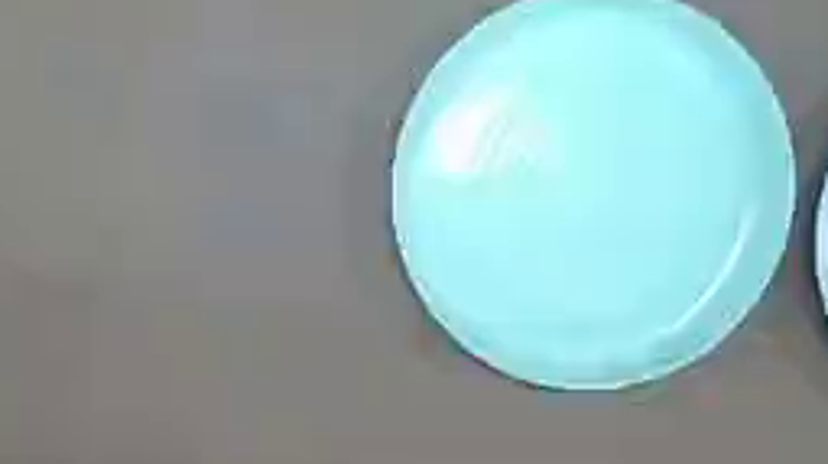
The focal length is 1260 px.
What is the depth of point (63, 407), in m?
0.616
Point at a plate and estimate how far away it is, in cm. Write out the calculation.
Position in the image: (595, 154)
Endpoints: (394, 188), (793, 188)
Apparent size = 793 − 394 = 399 px
Actual size ≈ 18.4 cm
Depth = focal length × actual size ÷ apparent size = 1260 × 18.4 ÷ 399 = 58.1 cm
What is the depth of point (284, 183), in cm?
59.8
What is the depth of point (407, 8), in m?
0.586
